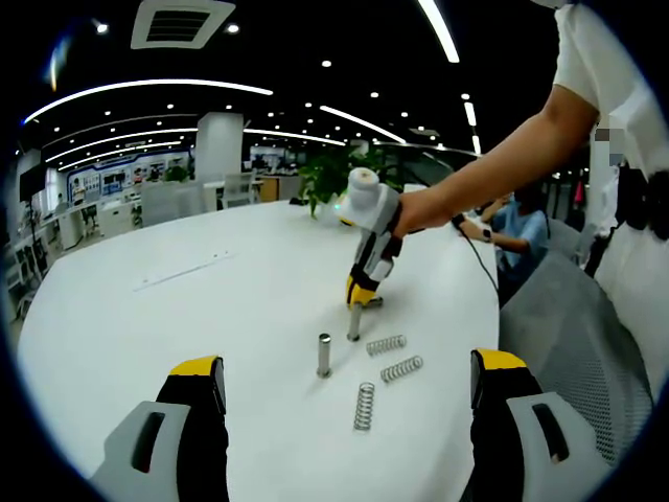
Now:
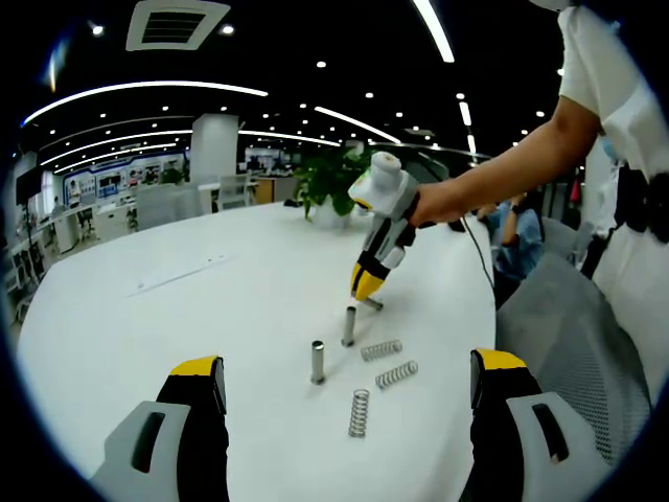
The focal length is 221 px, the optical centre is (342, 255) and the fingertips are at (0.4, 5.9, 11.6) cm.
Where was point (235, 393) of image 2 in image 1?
[237, 390]
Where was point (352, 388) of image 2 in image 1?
[358, 382]
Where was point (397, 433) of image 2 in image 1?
[402, 427]
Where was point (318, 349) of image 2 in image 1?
[324, 342]
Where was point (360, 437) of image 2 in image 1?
[365, 430]
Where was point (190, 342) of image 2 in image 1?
[193, 337]
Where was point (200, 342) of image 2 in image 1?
[203, 337]
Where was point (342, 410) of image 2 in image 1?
[347, 404]
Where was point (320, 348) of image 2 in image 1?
[327, 341]
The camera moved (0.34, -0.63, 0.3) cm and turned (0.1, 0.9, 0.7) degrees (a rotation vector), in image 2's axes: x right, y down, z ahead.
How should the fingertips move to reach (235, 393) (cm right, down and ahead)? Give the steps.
Same point in image 1: (237, 390)
Lens distortion: too large to triangulate
Depth by eye ≈ 18.4 cm
Right of the camera ≈ -11.6 cm
Down from the camera ≈ 15.0 cm
From the fingertips = (right, down, depth) − fingertips = (-11.6, 15.0, 18.4) − (0.4, 5.9, 11.6) = (-12.0, 9.1, 6.8) cm
Is that point where the fingertips would close? no
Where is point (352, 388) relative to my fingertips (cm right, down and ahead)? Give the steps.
Same point in image 1: (358, 382)
Lens distortion: too large to triangulate
Depth by eye ≈ 21.3 cm
Right of the camera ≈ 1.1 cm
Down from the camera ≈ 14.8 cm
From the fingertips = (right, down, depth) − fingertips = (1.1, 14.8, 21.3) − (0.4, 5.9, 11.6) = (0.7, 8.9, 9.7) cm
Is that point where the fingertips would close? no
